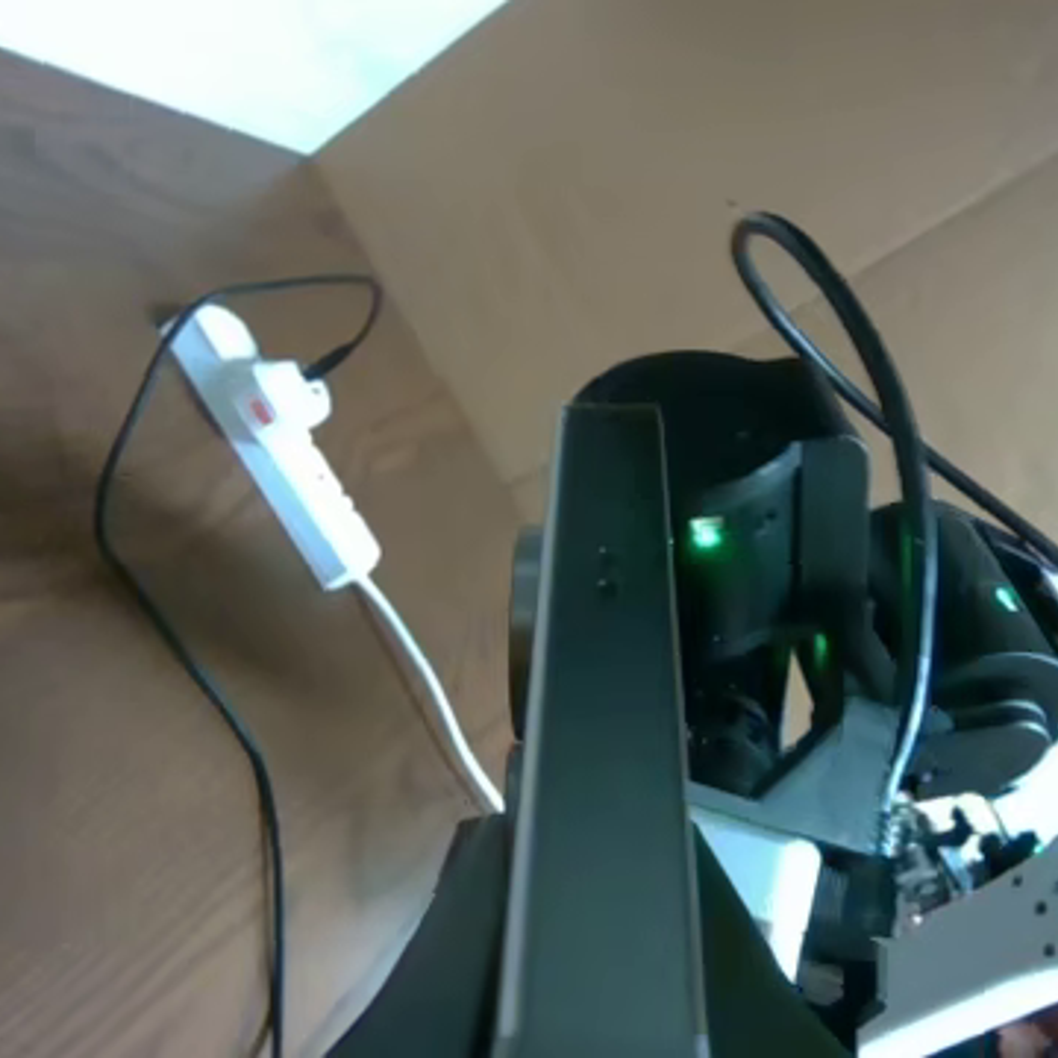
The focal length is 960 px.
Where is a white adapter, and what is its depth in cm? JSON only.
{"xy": [265, 401], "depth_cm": 60.7}
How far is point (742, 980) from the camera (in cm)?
7.0
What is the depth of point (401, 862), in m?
0.574
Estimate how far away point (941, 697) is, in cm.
25.0
